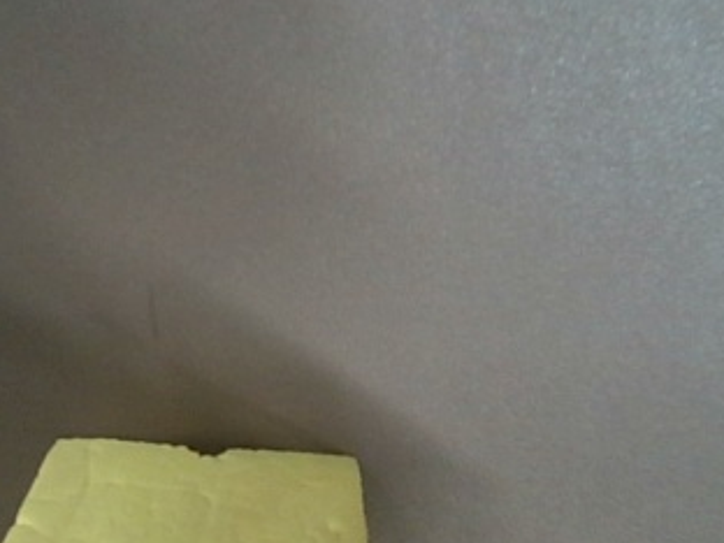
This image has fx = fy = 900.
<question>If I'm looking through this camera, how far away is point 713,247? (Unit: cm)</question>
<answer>16.3cm</answer>
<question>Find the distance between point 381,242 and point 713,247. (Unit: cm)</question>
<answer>5.7cm</answer>
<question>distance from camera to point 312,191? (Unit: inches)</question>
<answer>6.1in</answer>
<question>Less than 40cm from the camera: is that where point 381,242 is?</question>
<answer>yep</answer>
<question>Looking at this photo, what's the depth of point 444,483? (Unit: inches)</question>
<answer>6.8in</answer>
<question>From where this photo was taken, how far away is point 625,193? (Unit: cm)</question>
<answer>15.9cm</answer>
